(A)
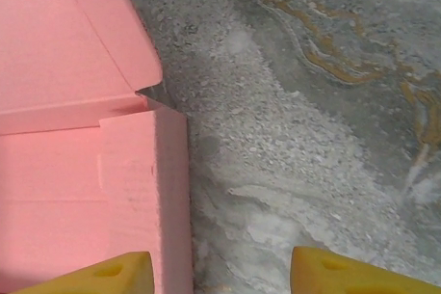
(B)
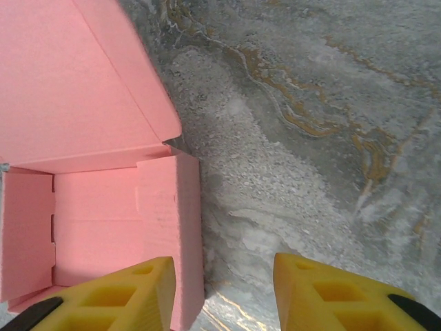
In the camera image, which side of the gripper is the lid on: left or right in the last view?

left

